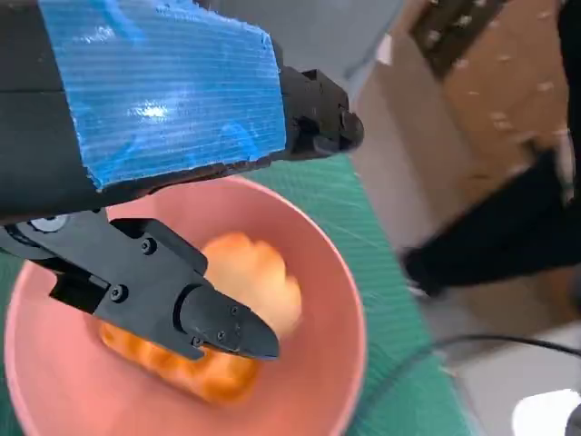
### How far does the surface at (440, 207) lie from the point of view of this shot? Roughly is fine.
1.8 m

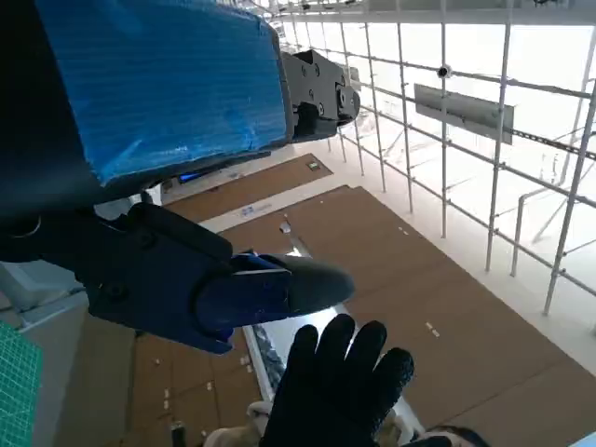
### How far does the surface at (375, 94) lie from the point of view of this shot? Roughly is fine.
3.9 m

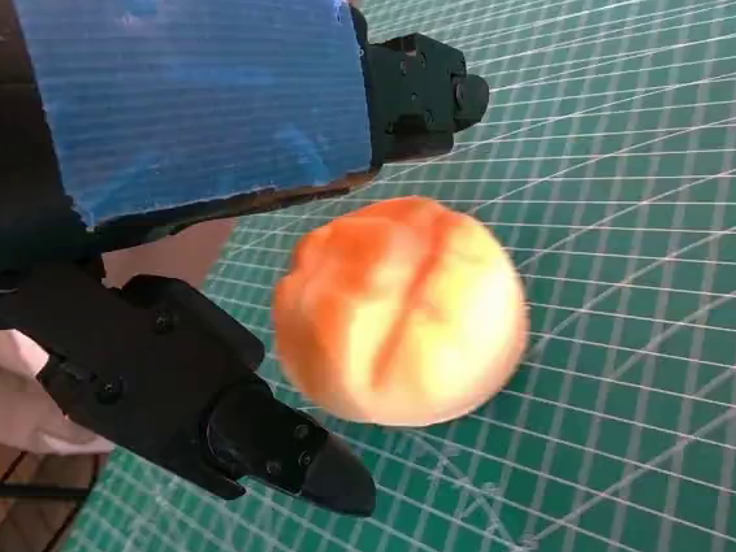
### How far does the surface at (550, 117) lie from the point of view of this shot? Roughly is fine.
0.2 m

